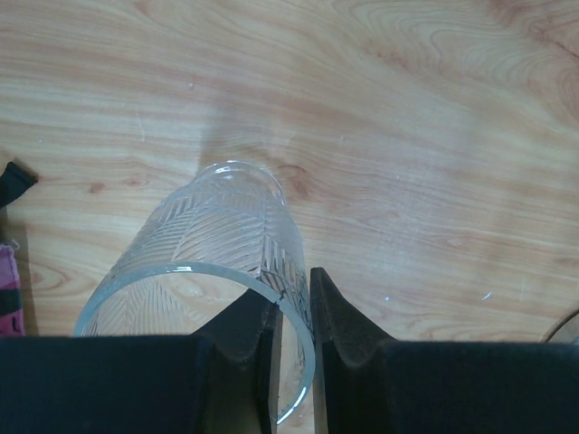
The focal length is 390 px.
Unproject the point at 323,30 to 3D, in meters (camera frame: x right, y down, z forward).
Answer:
(0.016, -0.090, 0.188)

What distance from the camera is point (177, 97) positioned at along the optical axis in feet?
0.663

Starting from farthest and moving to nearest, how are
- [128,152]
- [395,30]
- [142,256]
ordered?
[128,152]
[395,30]
[142,256]

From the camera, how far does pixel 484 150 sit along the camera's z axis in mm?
210

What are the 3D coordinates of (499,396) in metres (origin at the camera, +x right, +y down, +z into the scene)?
(0.017, 0.014, 0.030)

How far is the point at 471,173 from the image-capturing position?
215mm

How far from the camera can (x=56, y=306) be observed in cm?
25.5

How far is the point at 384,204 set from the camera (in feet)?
0.733

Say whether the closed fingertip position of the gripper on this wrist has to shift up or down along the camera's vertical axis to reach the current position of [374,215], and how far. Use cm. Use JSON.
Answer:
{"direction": "up", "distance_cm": 2.1}

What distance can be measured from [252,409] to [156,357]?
1.18 inches

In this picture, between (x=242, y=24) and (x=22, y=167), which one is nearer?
(x=242, y=24)

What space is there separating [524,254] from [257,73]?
0.190 metres

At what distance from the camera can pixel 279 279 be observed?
11.0 centimetres

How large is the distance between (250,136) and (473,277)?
162mm

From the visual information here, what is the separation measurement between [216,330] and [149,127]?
15.7 centimetres

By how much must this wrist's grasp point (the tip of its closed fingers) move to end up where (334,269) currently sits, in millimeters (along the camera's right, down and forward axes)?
(25, 13, 92)

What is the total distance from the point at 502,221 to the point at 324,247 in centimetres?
10.6

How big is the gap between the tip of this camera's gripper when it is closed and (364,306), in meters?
0.118

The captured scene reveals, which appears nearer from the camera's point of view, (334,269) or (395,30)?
(395,30)

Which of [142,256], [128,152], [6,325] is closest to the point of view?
[142,256]

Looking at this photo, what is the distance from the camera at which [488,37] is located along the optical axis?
18.8 centimetres

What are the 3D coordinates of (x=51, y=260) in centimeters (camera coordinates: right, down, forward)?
(-14.7, 2.7, 24.2)

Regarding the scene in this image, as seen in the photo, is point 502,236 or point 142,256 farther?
point 502,236

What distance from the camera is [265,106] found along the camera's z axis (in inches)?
7.99

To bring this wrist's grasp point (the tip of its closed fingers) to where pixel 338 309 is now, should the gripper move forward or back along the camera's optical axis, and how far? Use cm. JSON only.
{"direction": "back", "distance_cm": 5.4}

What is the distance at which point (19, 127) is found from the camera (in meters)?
0.210

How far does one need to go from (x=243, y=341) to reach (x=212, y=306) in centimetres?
18.5
